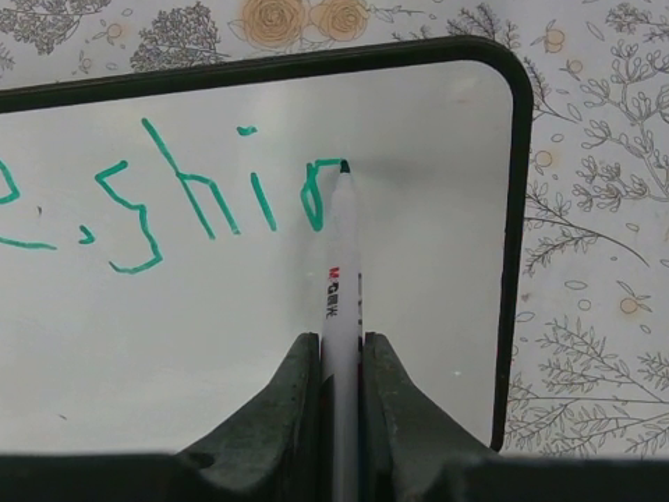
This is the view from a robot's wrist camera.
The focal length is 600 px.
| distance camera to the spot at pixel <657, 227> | 314 millimetres. |
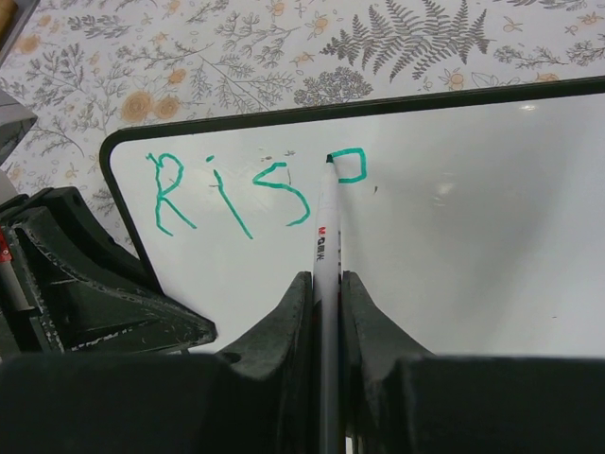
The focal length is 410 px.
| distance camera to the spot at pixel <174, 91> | 451 millimetres. |
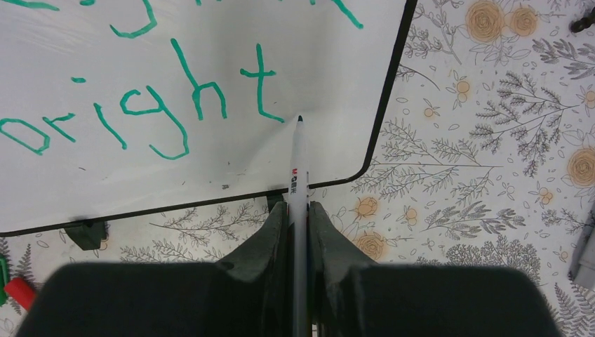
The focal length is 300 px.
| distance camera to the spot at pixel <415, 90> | 283 millimetres. |
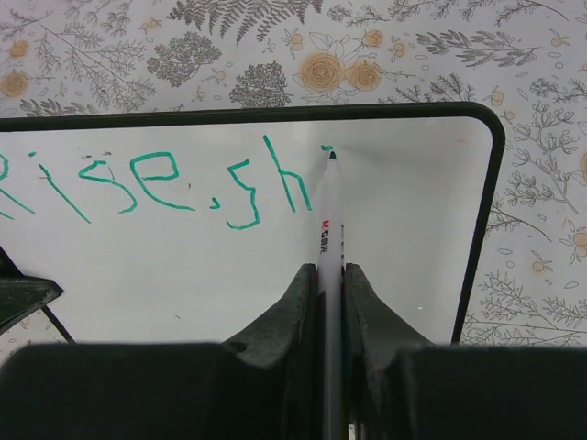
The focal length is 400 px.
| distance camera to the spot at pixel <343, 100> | 363 millimetres. |
